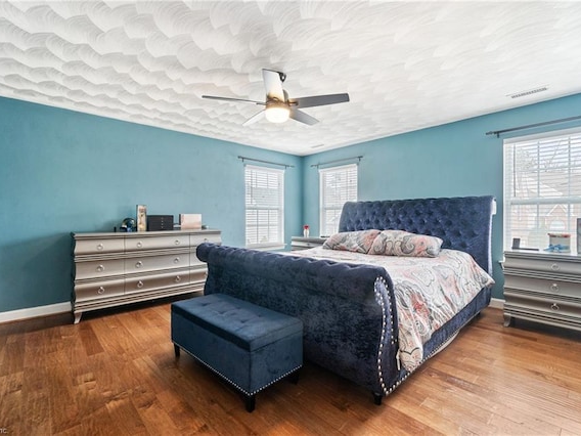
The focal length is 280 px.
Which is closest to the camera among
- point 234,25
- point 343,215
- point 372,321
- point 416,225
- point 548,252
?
point 372,321

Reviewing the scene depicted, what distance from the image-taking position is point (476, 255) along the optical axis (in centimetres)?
343

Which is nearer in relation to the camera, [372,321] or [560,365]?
[372,321]

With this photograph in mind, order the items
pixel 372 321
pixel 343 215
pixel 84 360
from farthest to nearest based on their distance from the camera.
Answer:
1. pixel 343 215
2. pixel 84 360
3. pixel 372 321

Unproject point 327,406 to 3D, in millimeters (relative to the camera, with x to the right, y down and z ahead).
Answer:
(242, 1209, 1767)

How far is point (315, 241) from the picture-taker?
4924 millimetres

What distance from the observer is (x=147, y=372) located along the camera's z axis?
2228mm

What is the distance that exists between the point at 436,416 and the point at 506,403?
0.53 m

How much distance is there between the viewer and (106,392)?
1.98 metres

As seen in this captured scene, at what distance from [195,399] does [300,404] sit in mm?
699

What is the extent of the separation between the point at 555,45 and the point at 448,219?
2088 millimetres

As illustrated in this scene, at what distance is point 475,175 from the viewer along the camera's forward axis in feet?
12.3

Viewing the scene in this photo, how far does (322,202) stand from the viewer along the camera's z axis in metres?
5.92

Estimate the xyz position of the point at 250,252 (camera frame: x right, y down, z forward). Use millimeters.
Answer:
(-355, 305, 2479)

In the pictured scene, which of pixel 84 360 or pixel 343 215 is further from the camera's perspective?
pixel 343 215

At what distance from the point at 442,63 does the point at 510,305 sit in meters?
2.63

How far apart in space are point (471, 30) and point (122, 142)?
14.0 feet

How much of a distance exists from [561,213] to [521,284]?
1049 mm

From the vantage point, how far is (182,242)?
160 inches

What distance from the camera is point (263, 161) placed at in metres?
5.60

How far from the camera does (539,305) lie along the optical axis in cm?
278

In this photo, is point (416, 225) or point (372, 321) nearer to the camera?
point (372, 321)

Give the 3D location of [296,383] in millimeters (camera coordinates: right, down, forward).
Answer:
(45, 1202, 2015)
